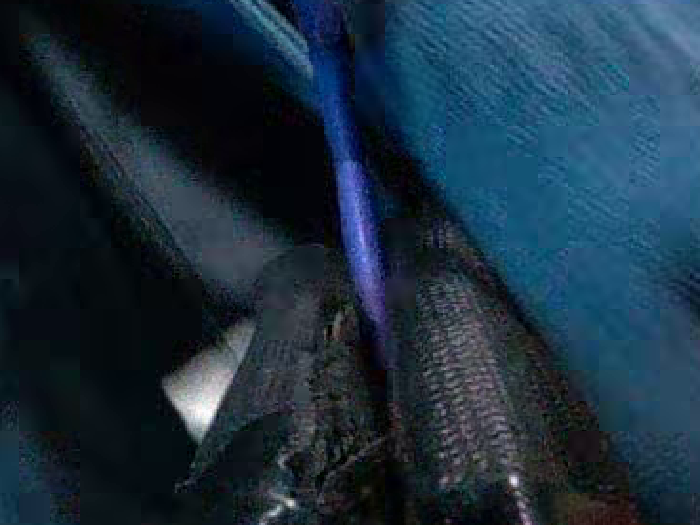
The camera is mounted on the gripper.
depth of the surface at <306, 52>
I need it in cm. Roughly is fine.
9 cm.
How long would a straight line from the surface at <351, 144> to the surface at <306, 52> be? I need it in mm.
14 mm.
